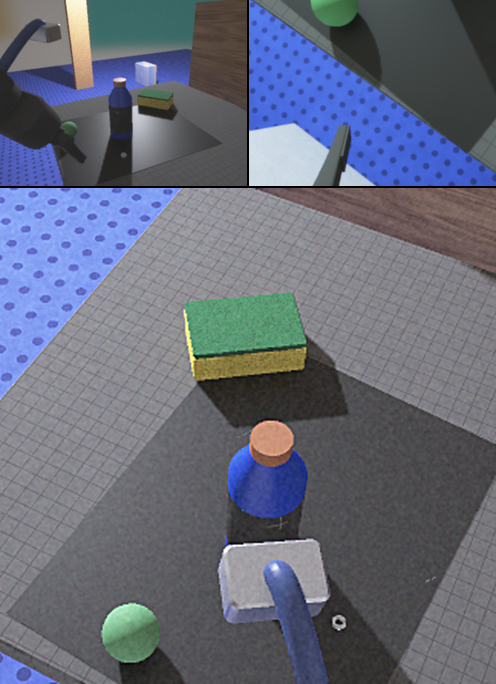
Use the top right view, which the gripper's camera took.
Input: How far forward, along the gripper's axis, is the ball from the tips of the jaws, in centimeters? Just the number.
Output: 8.5
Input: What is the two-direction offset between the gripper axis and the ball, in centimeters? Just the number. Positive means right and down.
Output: (-7.5, -6.9)
